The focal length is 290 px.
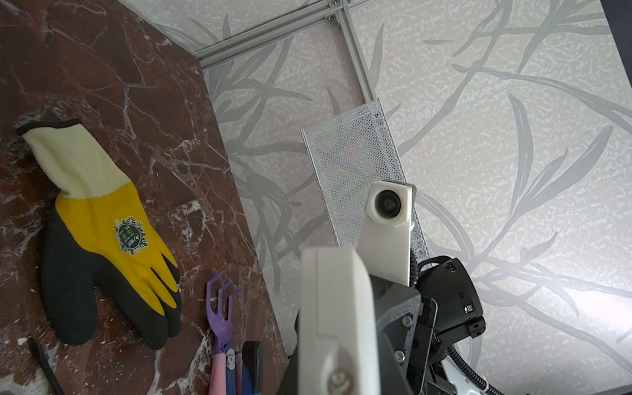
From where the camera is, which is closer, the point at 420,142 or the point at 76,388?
the point at 76,388

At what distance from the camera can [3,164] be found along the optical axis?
0.935ft

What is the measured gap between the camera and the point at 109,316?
336mm

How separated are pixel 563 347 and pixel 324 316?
2.829 feet

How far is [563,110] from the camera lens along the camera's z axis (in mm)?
615

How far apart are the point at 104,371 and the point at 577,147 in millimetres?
902

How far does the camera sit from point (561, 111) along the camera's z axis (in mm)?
616

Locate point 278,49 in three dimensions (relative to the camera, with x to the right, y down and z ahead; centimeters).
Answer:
(-9.0, -35.2, 73.8)

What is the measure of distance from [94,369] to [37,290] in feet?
0.285

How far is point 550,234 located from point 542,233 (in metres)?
0.017

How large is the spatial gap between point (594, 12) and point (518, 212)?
0.467m

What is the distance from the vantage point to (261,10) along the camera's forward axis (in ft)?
2.210

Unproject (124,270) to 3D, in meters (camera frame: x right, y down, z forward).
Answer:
(-0.194, 0.069, 0.329)

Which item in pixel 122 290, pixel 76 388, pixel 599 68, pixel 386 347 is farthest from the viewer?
pixel 599 68

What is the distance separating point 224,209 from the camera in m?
0.627

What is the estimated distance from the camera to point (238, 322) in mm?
552

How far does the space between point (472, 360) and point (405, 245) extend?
2.063 ft

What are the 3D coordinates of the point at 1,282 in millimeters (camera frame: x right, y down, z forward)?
(-244, 61, 262)

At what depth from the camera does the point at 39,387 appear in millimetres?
266

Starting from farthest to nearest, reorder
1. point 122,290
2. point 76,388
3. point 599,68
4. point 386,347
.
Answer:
point 599,68 → point 122,290 → point 76,388 → point 386,347

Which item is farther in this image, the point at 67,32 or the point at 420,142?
the point at 420,142

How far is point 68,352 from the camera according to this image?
0.957 ft
